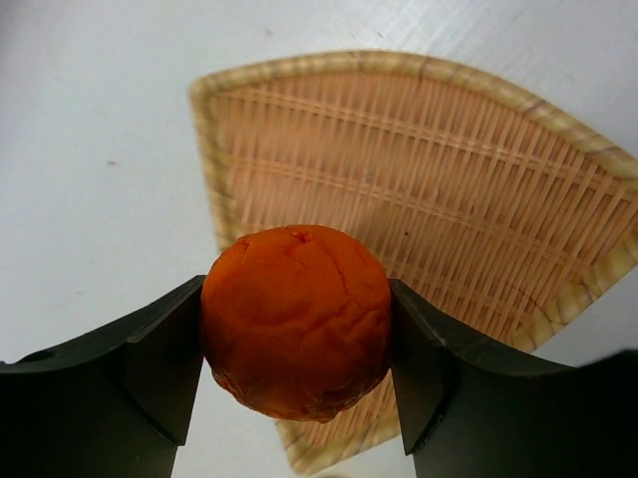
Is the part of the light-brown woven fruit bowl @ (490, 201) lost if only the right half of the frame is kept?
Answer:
No.
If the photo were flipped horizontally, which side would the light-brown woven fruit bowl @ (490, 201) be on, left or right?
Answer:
Left.
